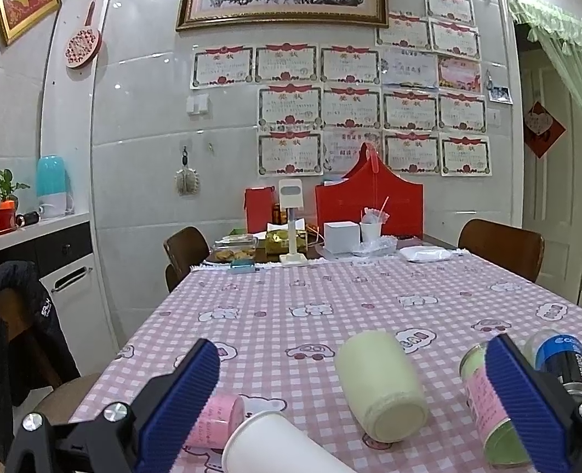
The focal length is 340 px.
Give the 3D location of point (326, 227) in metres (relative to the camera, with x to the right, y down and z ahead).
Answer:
(0.114, -0.028, 1.090)

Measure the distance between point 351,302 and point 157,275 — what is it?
1.130 meters

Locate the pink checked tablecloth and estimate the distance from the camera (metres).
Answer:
(326,307), 0.626 metres

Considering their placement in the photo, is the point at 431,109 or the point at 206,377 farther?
the point at 431,109

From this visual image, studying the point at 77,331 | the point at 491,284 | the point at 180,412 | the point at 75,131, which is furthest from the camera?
the point at 75,131

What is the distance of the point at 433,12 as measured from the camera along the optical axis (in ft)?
4.214

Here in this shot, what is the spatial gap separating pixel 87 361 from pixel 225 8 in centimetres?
168.3

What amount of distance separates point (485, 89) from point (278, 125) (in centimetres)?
102.4

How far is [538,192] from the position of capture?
1.967 m

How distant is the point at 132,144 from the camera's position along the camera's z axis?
4.556ft

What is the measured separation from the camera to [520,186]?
143.7 centimetres

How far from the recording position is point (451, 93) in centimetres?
136.0

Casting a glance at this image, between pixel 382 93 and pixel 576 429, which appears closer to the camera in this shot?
pixel 576 429

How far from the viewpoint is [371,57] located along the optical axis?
4.376ft

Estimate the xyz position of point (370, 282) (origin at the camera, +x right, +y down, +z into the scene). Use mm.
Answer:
(178, 104, 745)

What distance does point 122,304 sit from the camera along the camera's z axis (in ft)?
4.964

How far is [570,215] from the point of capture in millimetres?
1744

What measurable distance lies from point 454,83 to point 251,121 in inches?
37.73
